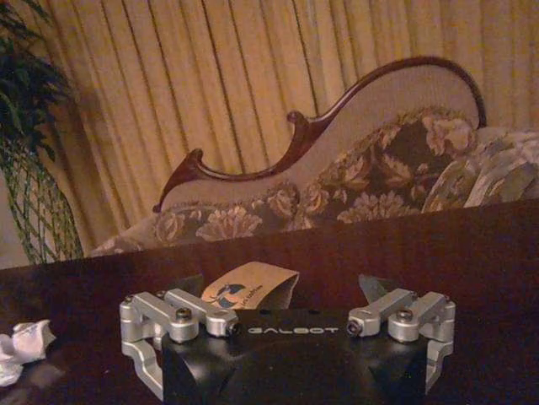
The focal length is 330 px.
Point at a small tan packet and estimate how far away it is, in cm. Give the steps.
Location: (257, 284)
Endpoints: (209, 285), (294, 285)
Size in pixels = 294 - 209 = 85 px
Real size ~ 7.4 cm
Depth = focal length * real size / size in pixels = 330 * 7.4 / 85 = 28.7 cm
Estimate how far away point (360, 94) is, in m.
1.50
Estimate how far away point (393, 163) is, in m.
1.27
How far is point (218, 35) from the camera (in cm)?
205.0
